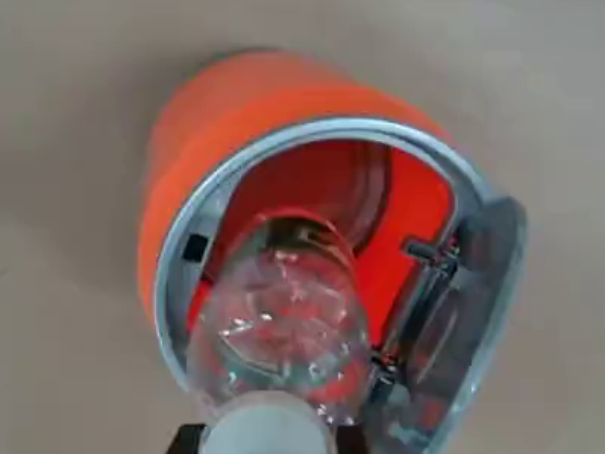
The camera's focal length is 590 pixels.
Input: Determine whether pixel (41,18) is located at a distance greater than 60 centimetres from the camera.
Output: no
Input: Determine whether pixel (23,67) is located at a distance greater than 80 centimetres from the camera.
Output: no
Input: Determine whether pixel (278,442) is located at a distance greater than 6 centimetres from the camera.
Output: yes
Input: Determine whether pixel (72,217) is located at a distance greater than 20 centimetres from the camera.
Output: yes
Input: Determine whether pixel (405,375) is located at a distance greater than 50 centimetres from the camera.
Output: no
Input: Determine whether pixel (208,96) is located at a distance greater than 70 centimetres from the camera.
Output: no
